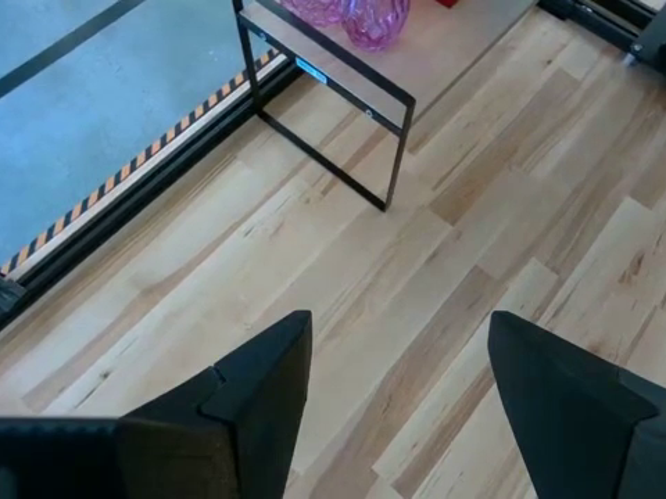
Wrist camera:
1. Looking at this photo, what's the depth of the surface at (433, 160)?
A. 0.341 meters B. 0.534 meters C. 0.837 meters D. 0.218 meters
B
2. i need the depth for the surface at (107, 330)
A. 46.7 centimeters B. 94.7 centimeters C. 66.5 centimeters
A
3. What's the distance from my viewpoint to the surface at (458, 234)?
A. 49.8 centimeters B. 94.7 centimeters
A
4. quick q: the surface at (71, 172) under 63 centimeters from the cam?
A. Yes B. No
B
